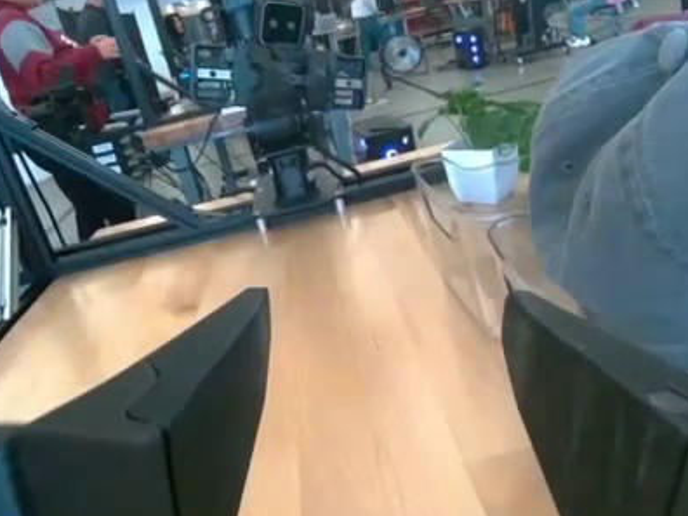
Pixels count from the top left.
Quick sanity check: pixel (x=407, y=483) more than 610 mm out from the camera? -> no
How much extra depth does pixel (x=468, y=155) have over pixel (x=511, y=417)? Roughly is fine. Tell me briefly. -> Close to 294 mm.
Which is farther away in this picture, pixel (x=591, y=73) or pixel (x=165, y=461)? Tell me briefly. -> That's pixel (x=591, y=73).
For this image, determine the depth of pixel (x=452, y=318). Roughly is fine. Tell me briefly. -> The depth is 459 mm.
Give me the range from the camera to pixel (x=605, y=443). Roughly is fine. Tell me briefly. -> Depth: 76 mm.
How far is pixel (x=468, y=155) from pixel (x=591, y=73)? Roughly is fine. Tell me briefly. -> Roughly 386 mm.
